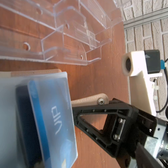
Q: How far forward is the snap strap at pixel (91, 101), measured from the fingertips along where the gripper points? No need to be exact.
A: 0.07 m
